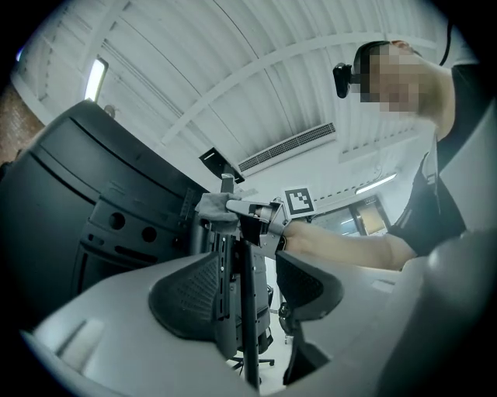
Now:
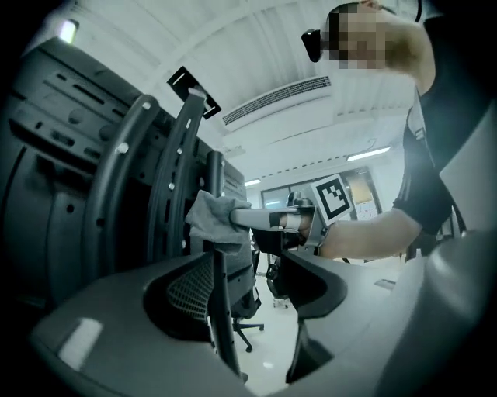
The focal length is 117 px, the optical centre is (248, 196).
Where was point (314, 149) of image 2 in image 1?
[323, 185]
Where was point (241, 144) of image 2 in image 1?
[255, 187]
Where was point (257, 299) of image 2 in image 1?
[269, 336]
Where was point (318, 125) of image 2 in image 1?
[326, 166]
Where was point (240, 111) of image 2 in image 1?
[254, 159]
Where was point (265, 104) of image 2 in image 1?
[277, 153]
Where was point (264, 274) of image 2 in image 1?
[276, 311]
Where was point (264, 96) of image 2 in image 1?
[275, 146]
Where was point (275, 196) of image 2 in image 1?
hidden
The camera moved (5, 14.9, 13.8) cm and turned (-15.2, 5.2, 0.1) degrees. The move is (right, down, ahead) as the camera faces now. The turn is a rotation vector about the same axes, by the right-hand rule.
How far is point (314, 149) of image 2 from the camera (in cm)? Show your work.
Match in image 1: (323, 185)
Lens distortion: too large to triangulate
Estimated depth ≈ 249.4 cm
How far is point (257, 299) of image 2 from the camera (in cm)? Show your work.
Match in image 1: (269, 336)
Lens distortion: too large to triangulate
Estimated depth ≈ 100.6 cm
